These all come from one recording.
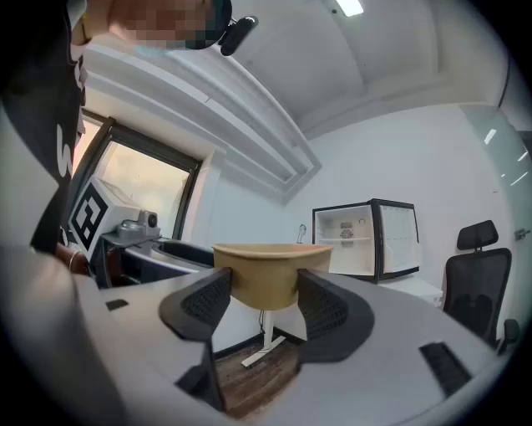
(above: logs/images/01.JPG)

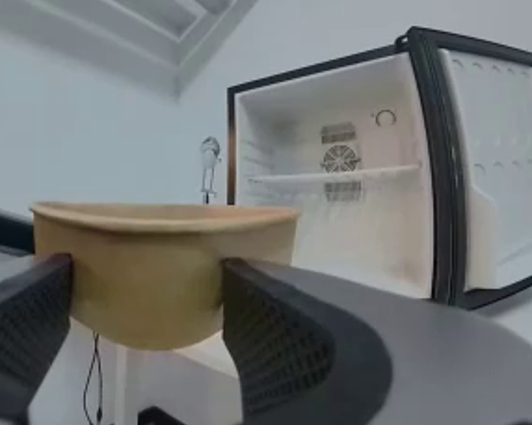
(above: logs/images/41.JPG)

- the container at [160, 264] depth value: 3.5 inches.
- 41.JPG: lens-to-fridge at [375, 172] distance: 22.3 inches.
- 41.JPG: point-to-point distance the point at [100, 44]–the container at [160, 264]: 42.8 inches.
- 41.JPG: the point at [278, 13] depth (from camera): 37.5 inches.
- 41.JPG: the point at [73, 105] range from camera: 28.2 inches.
